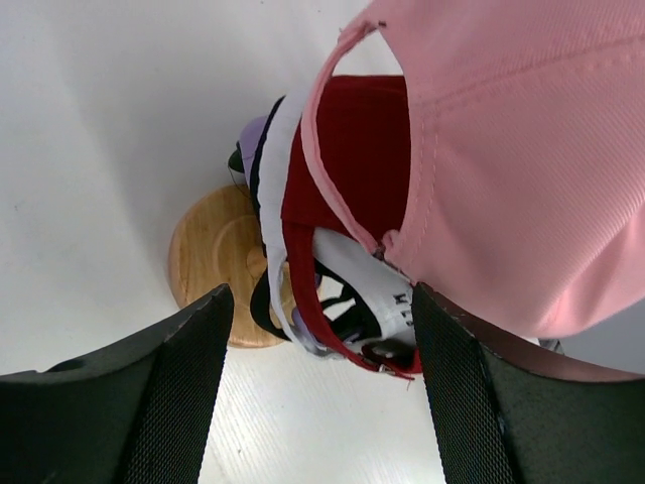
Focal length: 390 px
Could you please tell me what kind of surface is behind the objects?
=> A plain white surface
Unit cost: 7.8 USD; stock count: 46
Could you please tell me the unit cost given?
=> 7.8 USD
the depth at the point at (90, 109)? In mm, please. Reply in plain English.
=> The distance from the camera to the point at (90, 109) is 319 mm.
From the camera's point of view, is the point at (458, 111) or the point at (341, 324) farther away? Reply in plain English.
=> Between the point at (341, 324) and the point at (458, 111), the object deeper in the scene is the point at (341, 324).
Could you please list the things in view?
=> Several caps, a round wooden piece, two dark gripper fingers
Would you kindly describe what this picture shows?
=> A gripper's two dark fingers are near a row of caps, including pink, red and white ones, with a round wooden piece beside them.
